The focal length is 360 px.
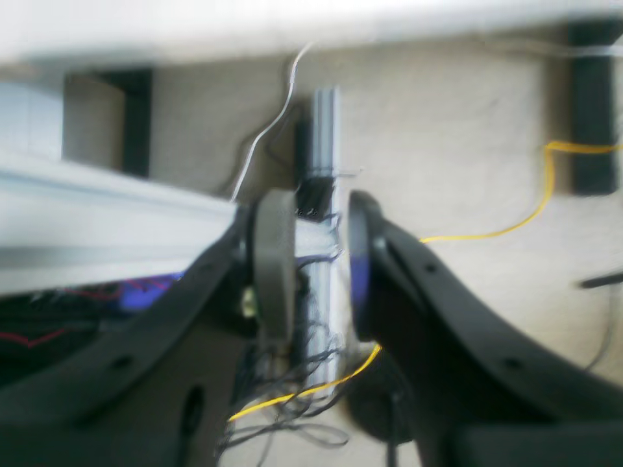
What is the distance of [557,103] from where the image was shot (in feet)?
2.814

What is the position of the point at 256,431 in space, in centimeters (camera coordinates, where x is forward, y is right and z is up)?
(97.9, -15.0, -54.4)

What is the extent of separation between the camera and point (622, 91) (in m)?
0.828

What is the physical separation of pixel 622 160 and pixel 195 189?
1095mm

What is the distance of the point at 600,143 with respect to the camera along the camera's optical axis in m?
0.831

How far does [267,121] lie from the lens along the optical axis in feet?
3.231

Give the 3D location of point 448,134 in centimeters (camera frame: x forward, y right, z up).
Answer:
(91.1, 35.4, 25.6)

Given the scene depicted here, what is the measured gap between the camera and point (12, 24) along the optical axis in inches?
8.03

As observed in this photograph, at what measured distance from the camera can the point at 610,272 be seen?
2.740 ft

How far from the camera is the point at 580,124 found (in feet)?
2.764

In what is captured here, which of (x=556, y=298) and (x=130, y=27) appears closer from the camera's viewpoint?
(x=130, y=27)

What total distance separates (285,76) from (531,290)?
2.795 ft

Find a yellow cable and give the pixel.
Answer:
[549,176]

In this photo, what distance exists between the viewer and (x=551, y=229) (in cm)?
86.2

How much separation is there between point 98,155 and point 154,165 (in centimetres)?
17.8

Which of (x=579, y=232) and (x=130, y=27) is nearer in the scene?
(x=130, y=27)

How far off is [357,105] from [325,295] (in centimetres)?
51.5
